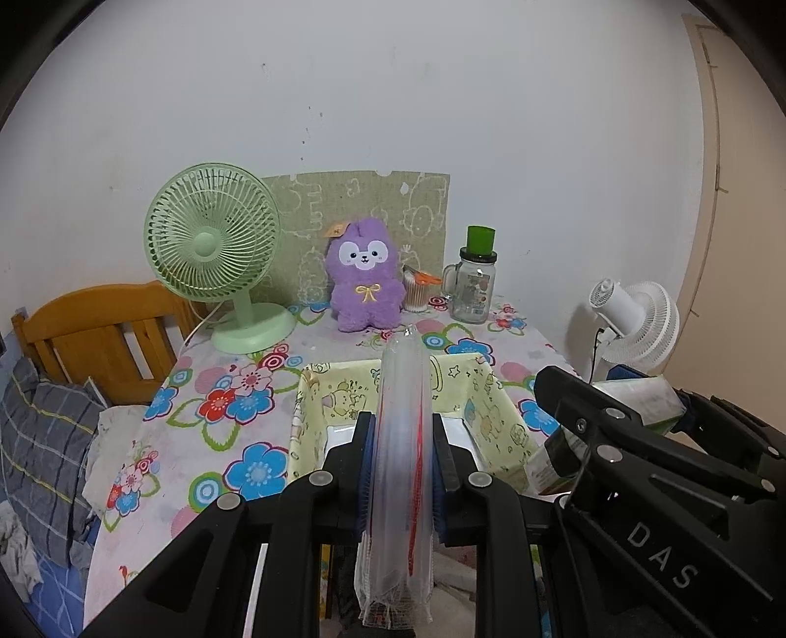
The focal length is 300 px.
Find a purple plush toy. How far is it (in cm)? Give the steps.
Position in the image: (364, 282)
Edge pixels: (331, 280), (399, 270)
Span in the image = sqrt((399 - 331)**2 + (280 - 270)**2) = 69 px
Physical span ~ 13.0 cm
Depth = focal length * physical span / span in the image = 300 * 13.0 / 69 = 56.5 cm
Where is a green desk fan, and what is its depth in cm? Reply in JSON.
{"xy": [216, 249], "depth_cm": 34.6}
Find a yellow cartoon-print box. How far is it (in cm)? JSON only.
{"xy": [481, 393], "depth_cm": 30.8}
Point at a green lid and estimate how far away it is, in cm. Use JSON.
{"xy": [481, 240], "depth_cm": 50.9}
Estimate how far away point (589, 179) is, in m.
0.592
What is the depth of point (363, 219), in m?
0.578
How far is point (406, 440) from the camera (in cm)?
9.0
